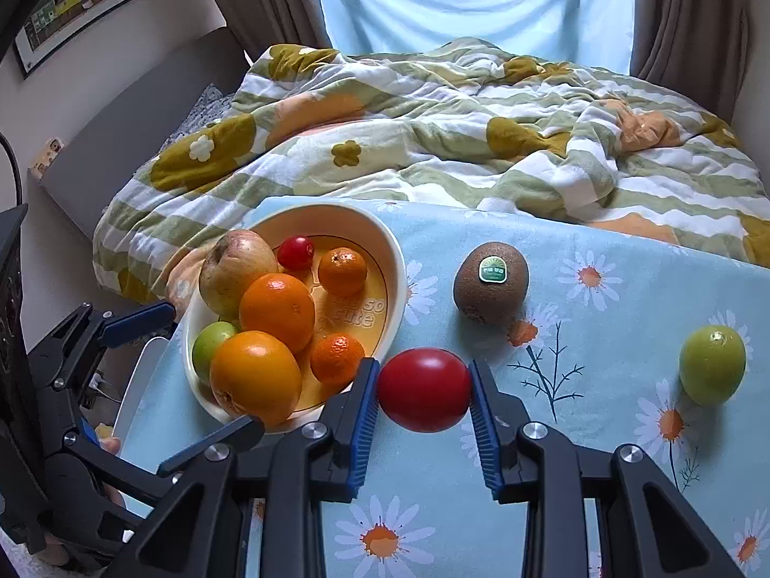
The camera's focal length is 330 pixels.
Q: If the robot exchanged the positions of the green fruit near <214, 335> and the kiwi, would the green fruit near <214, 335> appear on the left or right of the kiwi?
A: right
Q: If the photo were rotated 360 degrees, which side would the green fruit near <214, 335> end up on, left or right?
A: left
